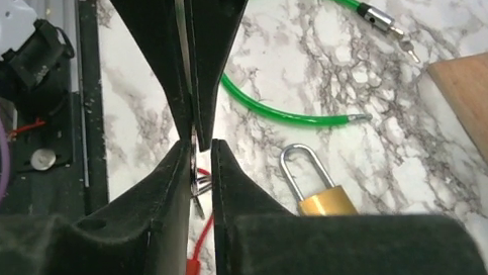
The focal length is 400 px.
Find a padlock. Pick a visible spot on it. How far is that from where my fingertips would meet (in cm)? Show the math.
Where the fingertips would meet: pixel (201, 148), depth ≈ 14.9 cm
Padlock: pixel (330, 202), depth ≈ 43.8 cm
Ahead = object depth − fingertip depth = 43.8 − 14.9 = 28.9 cm
Right of the fingertips ≈ 13.1 cm
Down from the fingertips ≈ 9.8 cm
Total distance = √(ahead² + right² + down²) = √(28.9² + 13.1² + 9.8²) = 33.2 cm
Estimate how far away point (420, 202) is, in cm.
45.6
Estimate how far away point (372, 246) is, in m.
0.032
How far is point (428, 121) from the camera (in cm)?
51.6
